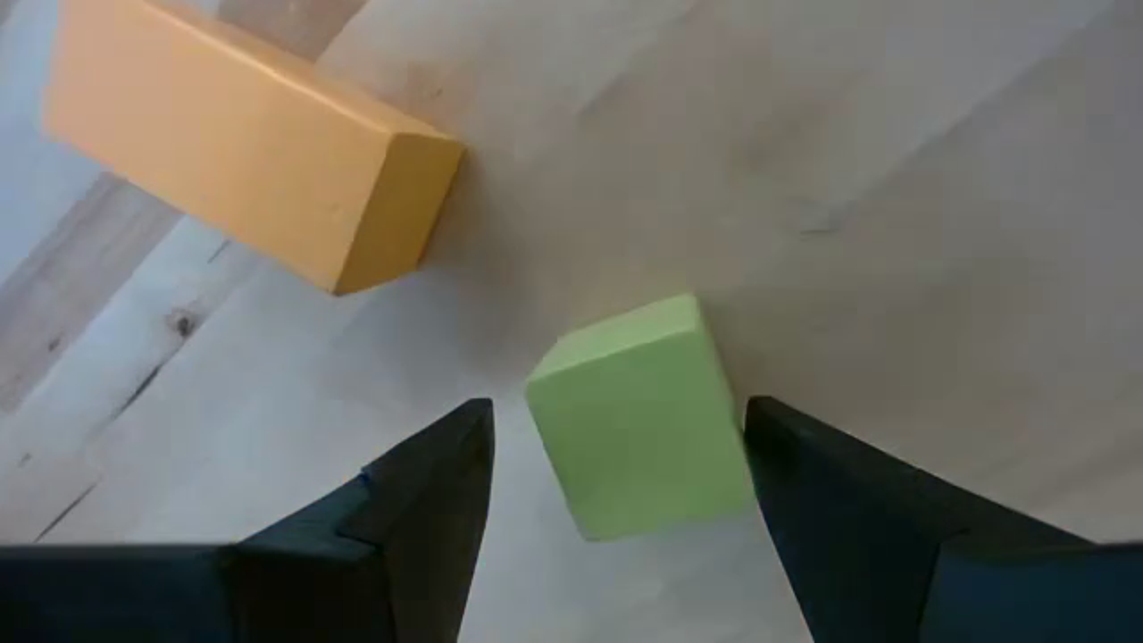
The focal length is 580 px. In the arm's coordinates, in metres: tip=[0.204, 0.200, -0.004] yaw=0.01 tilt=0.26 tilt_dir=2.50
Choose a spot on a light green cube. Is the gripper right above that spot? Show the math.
Light green cube: pixel (638, 420)
Where the gripper would land: (629, 428)
Offset right in the image ≈ 0.004 m
Offset up in the image ≈ 0.009 m
Image right, in the arm's axes = (cos(yaw), sin(yaw)) = (cos(0.01), sin(0.01)) = (1.000, 0.010)
Image up, in the arm's axes = (-sin(yaw), cos(yaw)) = (-0.010, 1.000)
Move = offset right × image right + offset up × image up = 0.004 × (1.000, 0.010) + 0.009 × (-0.010, 1.000) = (0.004, 0.009) m
New position = tip + move = (0.204, 0.200) + (0.004, 0.009) = (0.208, 0.209) m
Length of the move = √(0.004² + 0.009²) = 0.010 m
Lined up (within 0.02 m)? 0.010 < 0.02, so yes
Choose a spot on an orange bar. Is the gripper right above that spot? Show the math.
Orange bar: pixel (250, 133)
Where the gripper would land: (629, 428)
Offset right in the image ≈ -0.058 m
Offset up in the image ≈ 0.054 m
Image right, in the arm's axes = (cos(yaw), sin(yaw)) = (cos(0.01), sin(0.01)) = (1.000, 0.010)
Image up, in the arm's axes = (-sin(yaw), cos(yaw)) = (-0.010, 1.000)
Move = offset right × image right + offset up × image up = -0.058 × (1.000, 0.010) + 0.054 × (-0.010, 1.000) = (-0.059, 0.053) m
New position = tip + move = (0.204, 0.200) + (-0.059, 0.053) = (0.145, 0.253) m
Length of the move = √((-0.059)² + 0.053²) = 0.079 m
Lined up (within 0.02 m)? 0.079 ≥ 0.02, so no
